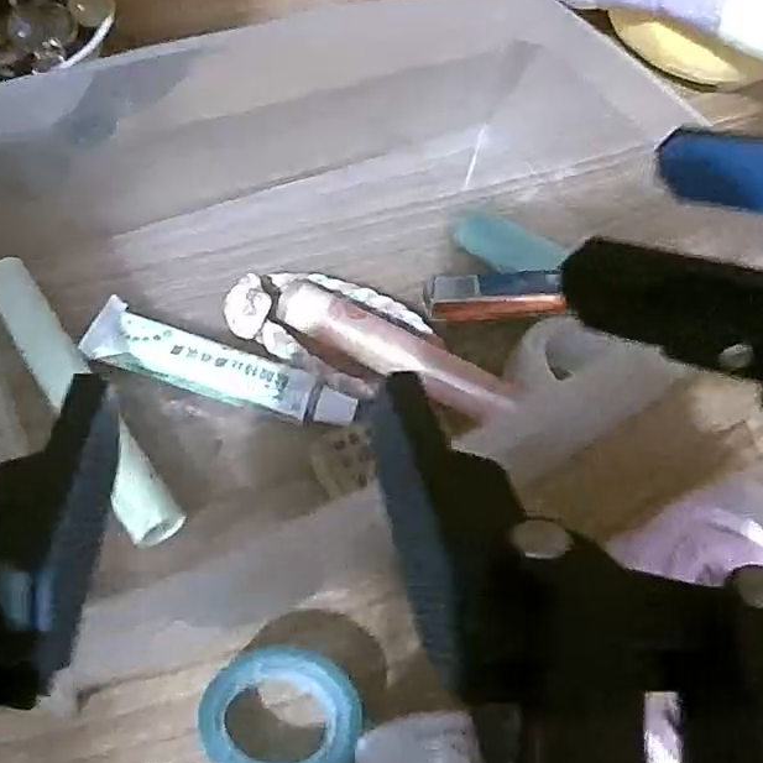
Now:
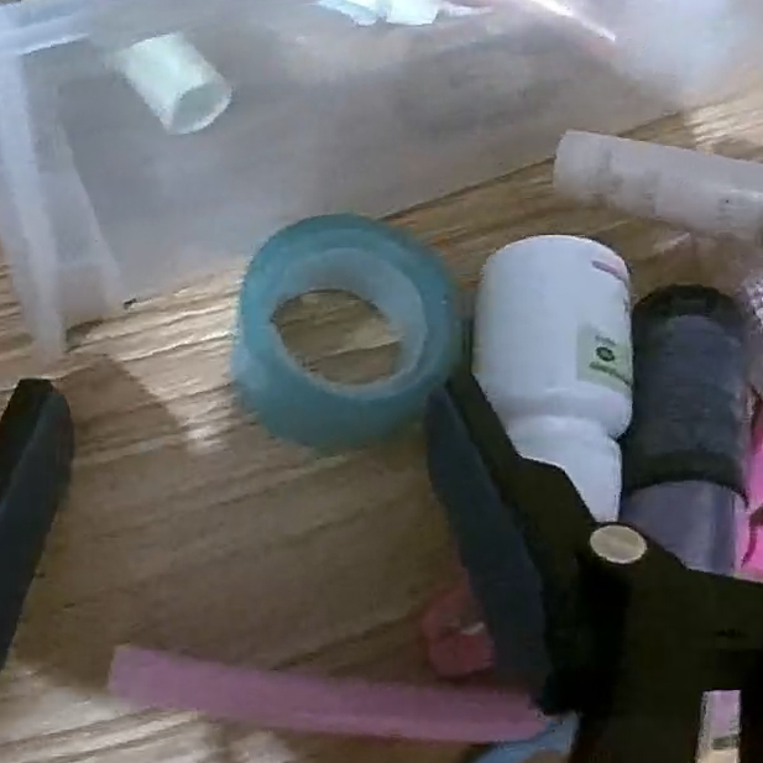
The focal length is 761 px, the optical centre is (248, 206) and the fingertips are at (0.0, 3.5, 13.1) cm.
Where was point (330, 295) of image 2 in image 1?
[271, 689]
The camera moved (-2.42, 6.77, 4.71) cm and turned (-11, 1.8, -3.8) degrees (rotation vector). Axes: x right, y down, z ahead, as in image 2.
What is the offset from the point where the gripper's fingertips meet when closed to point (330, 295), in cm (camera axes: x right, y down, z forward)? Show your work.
In image 1: (271, 689)
Lens distortion: too large to triangulate
Depth by eye ~ 14.7 cm
Right of the camera = (x - centre x) * depth / focal length = (330 - 248) * 14.7 / 761 = 1.6 cm
Down from the camera = (y - centre y) * depth / focal length = (295 - 206) * 14.7 / 761 = 1.7 cm
Offset = (right, down, depth) - fingertips = (1.6, 1.7, 14.7) - (0.0, 3.5, 13.1) = (1.6, -1.8, 1.6) cm
Is that point where the fingertips would close? no
